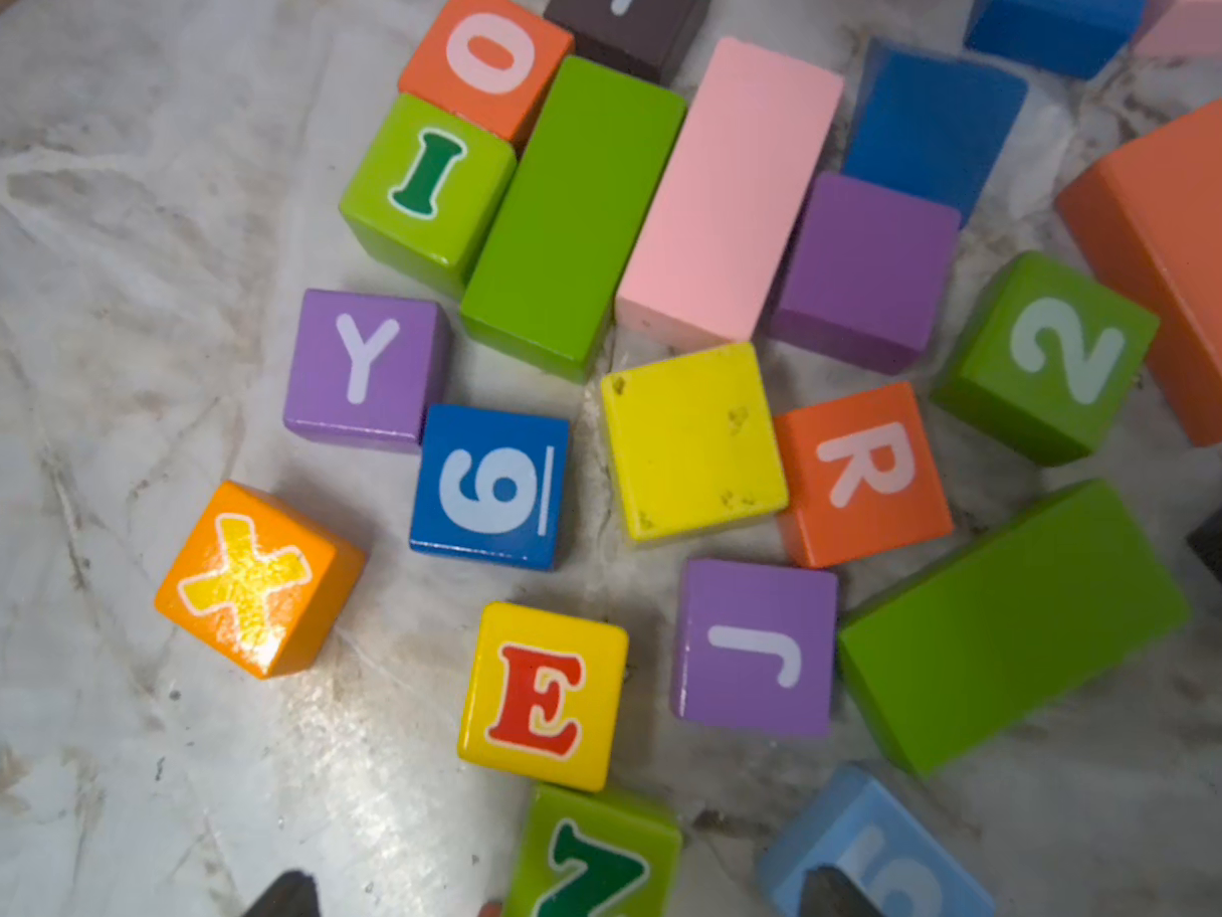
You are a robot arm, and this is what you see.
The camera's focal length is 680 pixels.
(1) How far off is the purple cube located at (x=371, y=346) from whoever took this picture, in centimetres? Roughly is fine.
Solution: 14 centimetres or so.
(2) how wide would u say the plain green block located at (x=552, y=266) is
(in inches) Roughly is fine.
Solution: It's about 1 inch across.
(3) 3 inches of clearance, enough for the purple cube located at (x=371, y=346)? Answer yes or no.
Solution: Yes.
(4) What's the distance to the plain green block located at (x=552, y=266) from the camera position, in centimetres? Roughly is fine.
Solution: About 14 centimetres.
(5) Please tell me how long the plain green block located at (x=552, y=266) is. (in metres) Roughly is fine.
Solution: I'd guess 0.06 metres.
